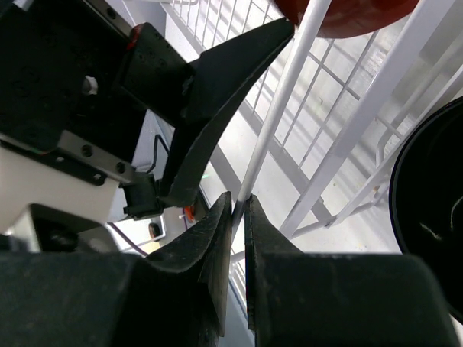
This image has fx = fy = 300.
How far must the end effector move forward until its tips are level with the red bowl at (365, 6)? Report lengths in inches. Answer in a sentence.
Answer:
Projected onto the approach axis, the distance from the fingertips to the red bowl at (365, 6) comes to 2.4 in.
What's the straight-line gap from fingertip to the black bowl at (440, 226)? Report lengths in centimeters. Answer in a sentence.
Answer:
The distance from the fingertips to the black bowl at (440, 226) is 11.0 cm.
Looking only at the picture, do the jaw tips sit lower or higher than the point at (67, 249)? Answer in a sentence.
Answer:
In the picture, the jaw tips appear higher than the point at (67, 249).
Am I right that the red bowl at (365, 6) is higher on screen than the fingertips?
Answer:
Yes.
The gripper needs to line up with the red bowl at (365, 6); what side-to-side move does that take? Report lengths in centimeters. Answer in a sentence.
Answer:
The horizontal offset in the image from the tool tip to the red bowl at (365, 6) is 5.7 cm right.
